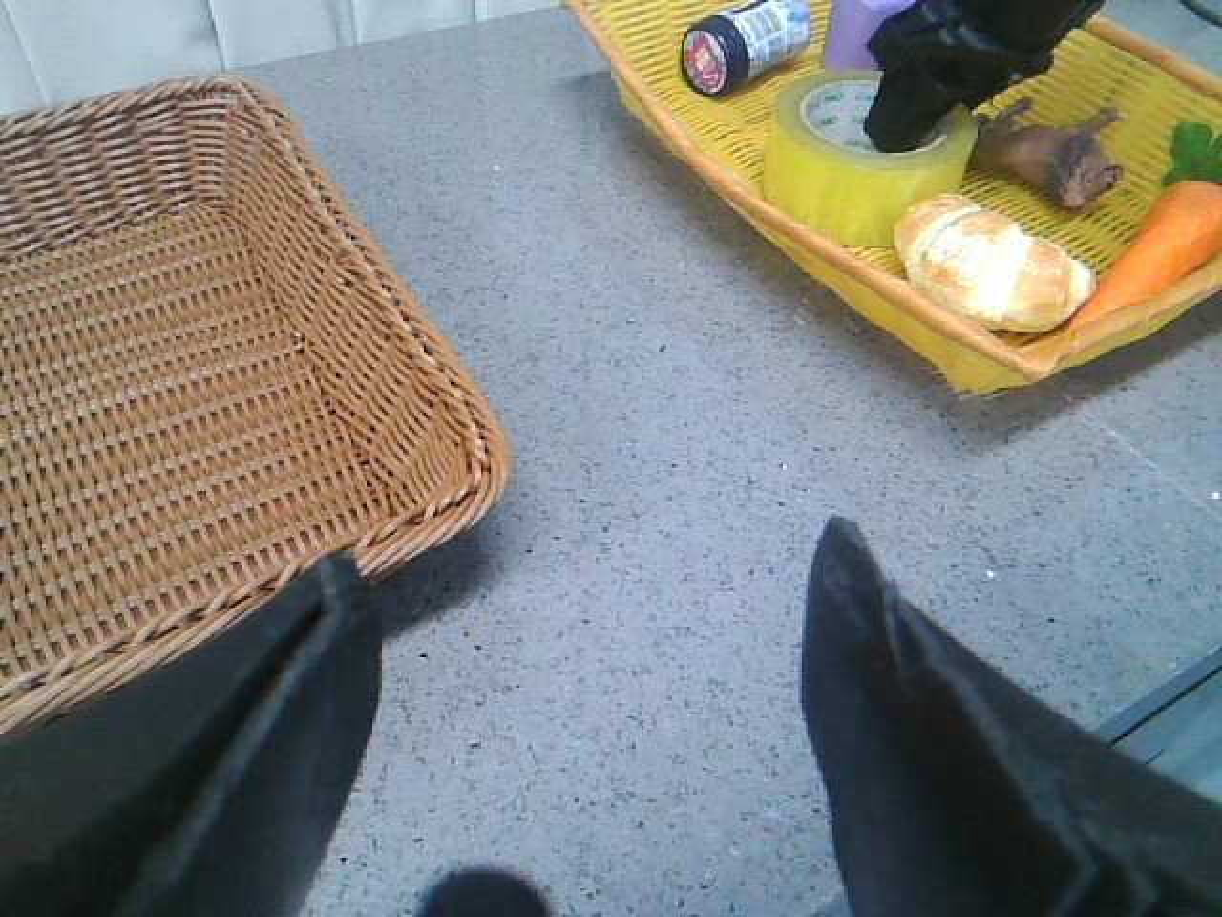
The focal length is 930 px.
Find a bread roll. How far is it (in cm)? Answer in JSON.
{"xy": [1007, 277], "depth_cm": 42.9}
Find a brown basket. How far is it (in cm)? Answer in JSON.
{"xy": [235, 400], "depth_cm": 41.0}
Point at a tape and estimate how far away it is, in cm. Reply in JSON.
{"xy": [829, 180], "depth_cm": 49.2}
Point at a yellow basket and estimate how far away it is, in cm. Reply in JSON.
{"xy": [1110, 65], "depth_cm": 56.7}
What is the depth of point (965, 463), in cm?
41.6
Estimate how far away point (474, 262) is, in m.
0.510
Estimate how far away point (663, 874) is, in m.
0.294
